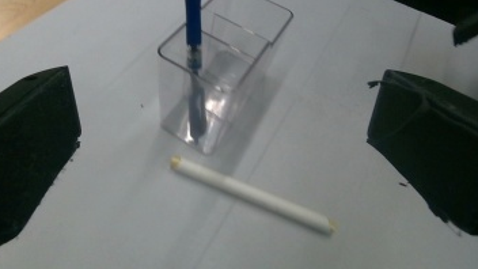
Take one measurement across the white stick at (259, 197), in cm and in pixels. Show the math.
Actual span ≈ 14.9 cm
Endpoints: (172, 160), (334, 229)
Apparent span = √((334 − 172)² + (229 − 160)²) = 176 px
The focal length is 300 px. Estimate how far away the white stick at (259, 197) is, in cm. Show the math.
Distance = focal length × actual span / apparent span = 300 × 14.9 / 176 = 25.4 cm
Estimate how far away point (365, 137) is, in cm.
30.3
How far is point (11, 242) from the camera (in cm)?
21.7
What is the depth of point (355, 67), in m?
0.36
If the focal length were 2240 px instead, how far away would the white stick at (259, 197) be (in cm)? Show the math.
Distance = focal length × actual span / apparent span = 2240 × 14.9 / 176 = 189.6 cm
